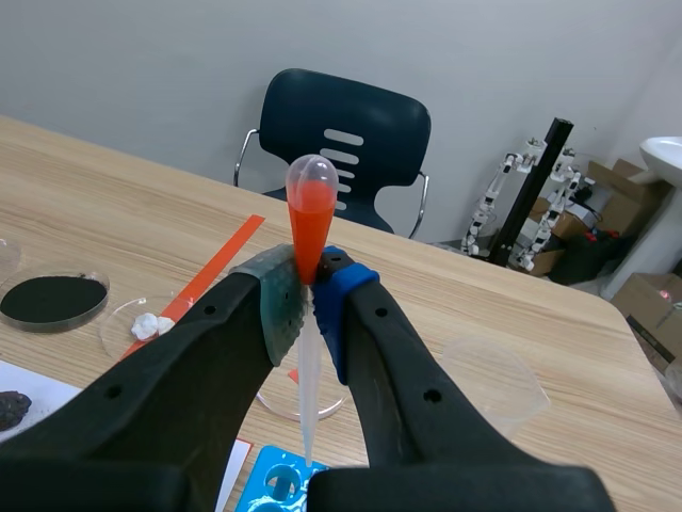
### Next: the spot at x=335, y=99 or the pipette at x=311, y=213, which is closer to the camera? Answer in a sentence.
Between the spot at x=335, y=99 and the pipette at x=311, y=213, the one closer to the camera is the pipette at x=311, y=213.

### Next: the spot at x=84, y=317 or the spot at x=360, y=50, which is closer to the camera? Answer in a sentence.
Between the spot at x=84, y=317 and the spot at x=360, y=50, the one closer to the camera is the spot at x=84, y=317.

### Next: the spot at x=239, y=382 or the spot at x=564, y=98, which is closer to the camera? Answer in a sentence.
Between the spot at x=239, y=382 and the spot at x=564, y=98, the one closer to the camera is the spot at x=239, y=382.

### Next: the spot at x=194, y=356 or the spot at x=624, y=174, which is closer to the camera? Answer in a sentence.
Between the spot at x=194, y=356 and the spot at x=624, y=174, the one closer to the camera is the spot at x=194, y=356.

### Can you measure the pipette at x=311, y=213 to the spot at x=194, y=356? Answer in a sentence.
The distance separating the pipette at x=311, y=213 and the spot at x=194, y=356 is roughly 4 centimeters.

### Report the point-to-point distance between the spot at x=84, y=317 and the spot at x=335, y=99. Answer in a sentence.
As the crow flies, the spot at x=84, y=317 to the spot at x=335, y=99 is 85 centimeters.

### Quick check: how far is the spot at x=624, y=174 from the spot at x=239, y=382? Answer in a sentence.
The vector from the spot at x=624, y=174 to the spot at x=239, y=382 has a length of 240 centimeters.

